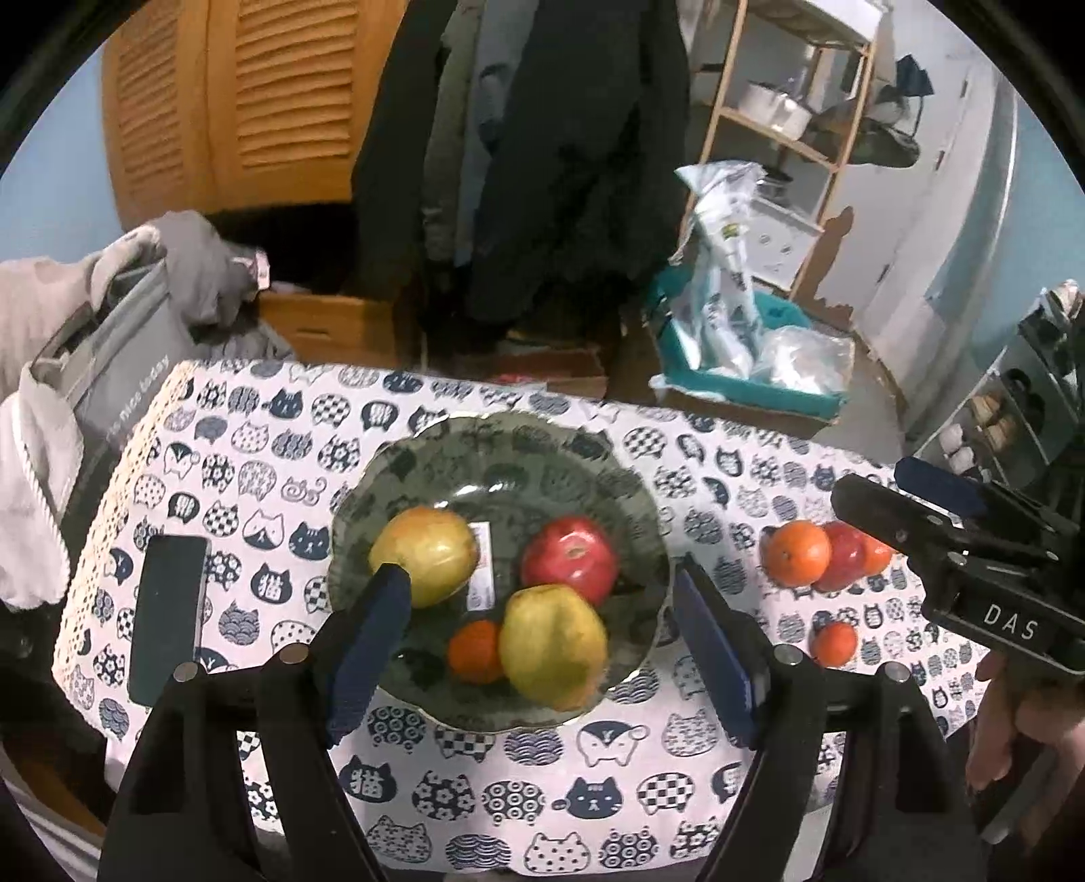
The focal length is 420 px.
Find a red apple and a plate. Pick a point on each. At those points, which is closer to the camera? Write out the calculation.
Red apple: pixel (570, 552), depth ~ 27.2 cm
Plate: pixel (514, 473), depth ~ 37.1 cm
Compare the depths: 27.2 < 37.1
Answer: red apple
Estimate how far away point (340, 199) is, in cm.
53.3
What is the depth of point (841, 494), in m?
0.13
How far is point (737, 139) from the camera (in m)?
0.70
